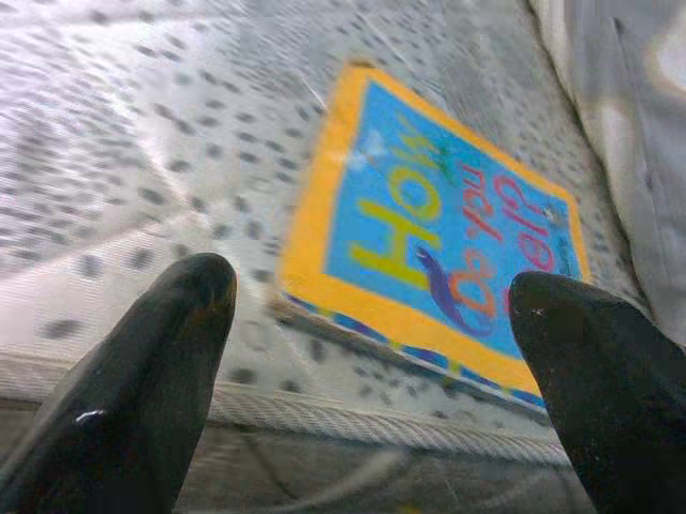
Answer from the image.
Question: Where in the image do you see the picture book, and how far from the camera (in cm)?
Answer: <440, 236>, 20.7 centimetres

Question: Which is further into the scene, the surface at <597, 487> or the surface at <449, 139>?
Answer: surface at <449, 139>

